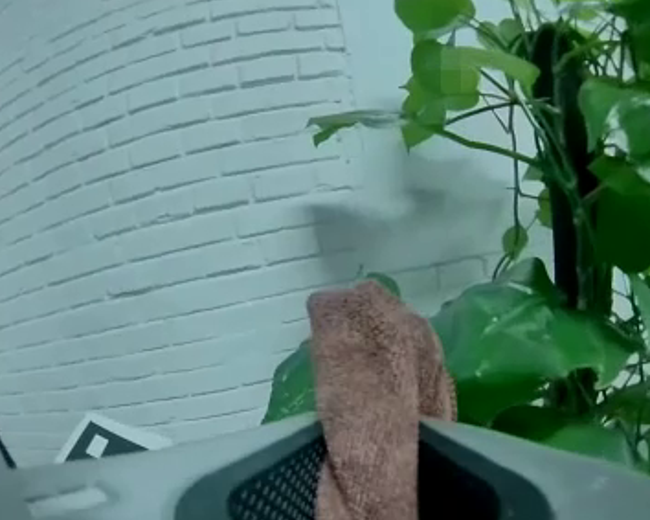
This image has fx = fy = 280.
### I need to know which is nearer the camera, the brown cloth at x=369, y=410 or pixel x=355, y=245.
The brown cloth at x=369, y=410.

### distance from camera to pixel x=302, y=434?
8.1 cm.

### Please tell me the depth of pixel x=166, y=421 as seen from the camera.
58.1 cm.

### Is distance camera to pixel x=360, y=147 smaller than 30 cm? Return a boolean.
False

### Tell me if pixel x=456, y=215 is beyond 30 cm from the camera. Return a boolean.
True

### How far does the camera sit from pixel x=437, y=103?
40.2 cm.

